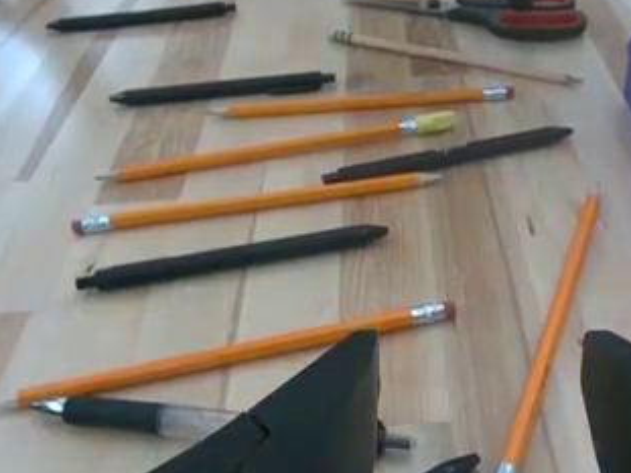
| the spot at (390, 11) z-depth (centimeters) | 51 |
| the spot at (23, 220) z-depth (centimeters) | 37 |
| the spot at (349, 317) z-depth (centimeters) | 28 |
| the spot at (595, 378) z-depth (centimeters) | 9 |
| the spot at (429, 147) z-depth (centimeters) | 37 |
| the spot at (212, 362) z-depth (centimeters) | 27 |
